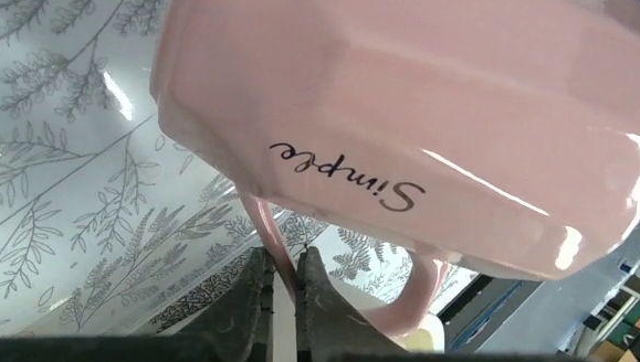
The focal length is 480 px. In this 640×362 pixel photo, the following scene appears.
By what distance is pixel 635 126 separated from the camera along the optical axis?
98mm

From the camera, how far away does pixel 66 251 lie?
0.175 m

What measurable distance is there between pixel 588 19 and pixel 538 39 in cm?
1.3

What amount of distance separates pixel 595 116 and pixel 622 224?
0.029 meters

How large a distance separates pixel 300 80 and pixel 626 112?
0.214 feet

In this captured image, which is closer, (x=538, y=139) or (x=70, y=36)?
(x=538, y=139)

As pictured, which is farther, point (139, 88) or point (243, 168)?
point (139, 88)

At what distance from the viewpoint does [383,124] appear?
92mm

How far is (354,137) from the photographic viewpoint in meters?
0.093

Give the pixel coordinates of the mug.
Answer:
(440, 93)

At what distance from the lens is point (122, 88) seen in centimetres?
16.3

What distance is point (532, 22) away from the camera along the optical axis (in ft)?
0.314

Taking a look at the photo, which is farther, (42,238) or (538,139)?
(42,238)

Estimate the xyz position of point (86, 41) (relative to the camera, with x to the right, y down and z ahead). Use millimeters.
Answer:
(-75, -45, 149)

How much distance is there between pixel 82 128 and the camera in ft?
0.525

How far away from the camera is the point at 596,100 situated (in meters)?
0.097

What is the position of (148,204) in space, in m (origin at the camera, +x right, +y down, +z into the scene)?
(-0.071, 0.010, 0.191)

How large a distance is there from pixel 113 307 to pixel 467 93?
177 millimetres
